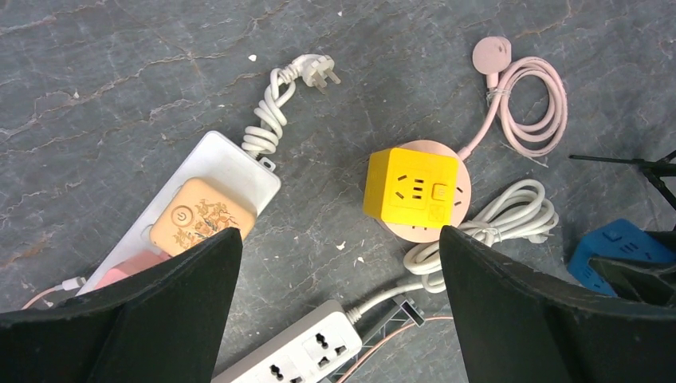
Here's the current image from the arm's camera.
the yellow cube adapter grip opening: 7.5 cm
